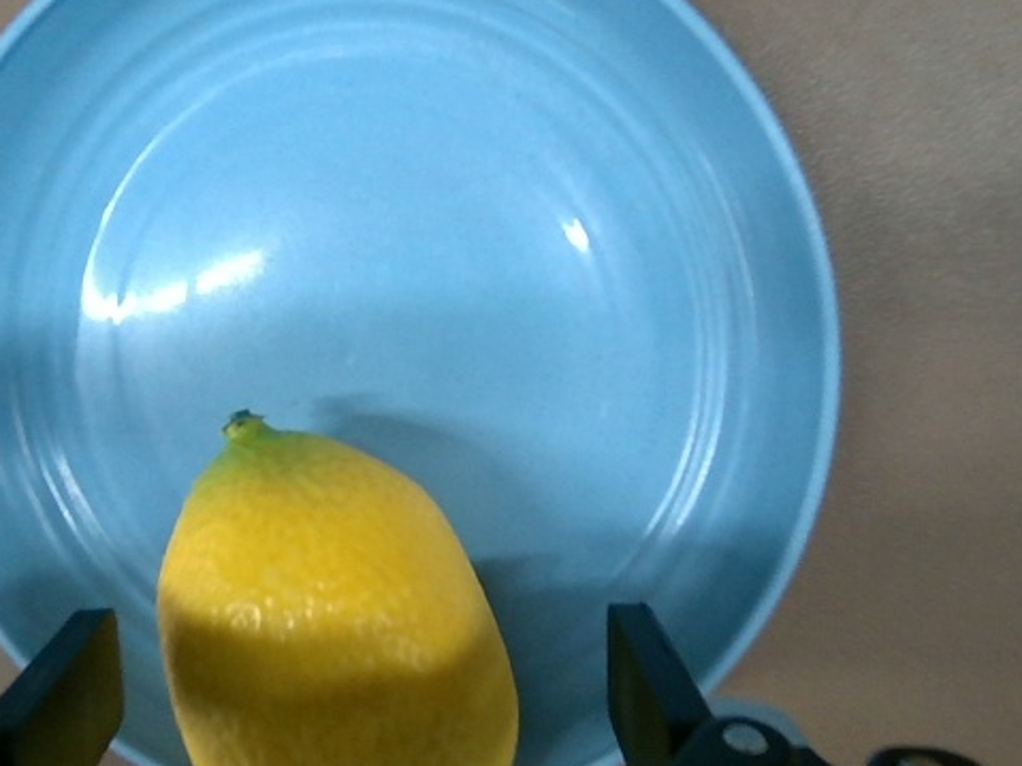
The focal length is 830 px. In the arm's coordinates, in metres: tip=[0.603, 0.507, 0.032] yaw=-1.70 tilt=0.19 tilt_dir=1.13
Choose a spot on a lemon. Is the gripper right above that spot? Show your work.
Lemon: pixel (338, 666)
Where the gripper would land: (367, 617)
Error right in the image ~ 0.003 m
Error up in the image ~ 0.003 m
Image right, in the arm's axes = (cos(yaw), sin(yaw)) = (cos(-1.70), sin(-1.70)) = (-0.129, -0.992)
Image up, in the arm's axes = (-sin(yaw), cos(yaw)) = (0.992, -0.129)
Move = error right * image right + error up * image up = 0.003 * (-0.129, -0.992) + 0.003 * (0.992, -0.129) = (0.003, -0.003) m
New position = tip + move = (0.603, 0.507) + (0.003, -0.003) = (0.606, 0.504) m
Distance to move = sqrt(0.003**2 + (-0.003)**2) = 0.004 m
Lined up (within 0.02 m)? 0.004 < 0.02, so yes
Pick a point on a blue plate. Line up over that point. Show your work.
Blue plate: pixel (361, 154)
Where the gripper would land: (367, 617)
Error right in the image ~ -0.005 m
Error up in the image ~ 0.094 m
Image right, in the arm's axes = (cos(yaw), sin(yaw)) = (cos(-1.70), sin(-1.70)) = (-0.129, -0.992)
Image up, in the arm's axes = (-sin(yaw), cos(yaw)) = (0.992, -0.129)
Move = error right * image right + error up * image up = -0.005 * (-0.129, -0.992) + 0.094 * (0.992, -0.129) = (0.094, -0.007) m
New position = tip + move = (0.603, 0.507) + (0.094, -0.007) = (0.697, 0.500) m
Distance to move = sqrt(0.094**2 + (-0.007)**2) = 0.094 m
Lined up to begin with (within 0.02 m)? 0.094 >= 0.02, so no
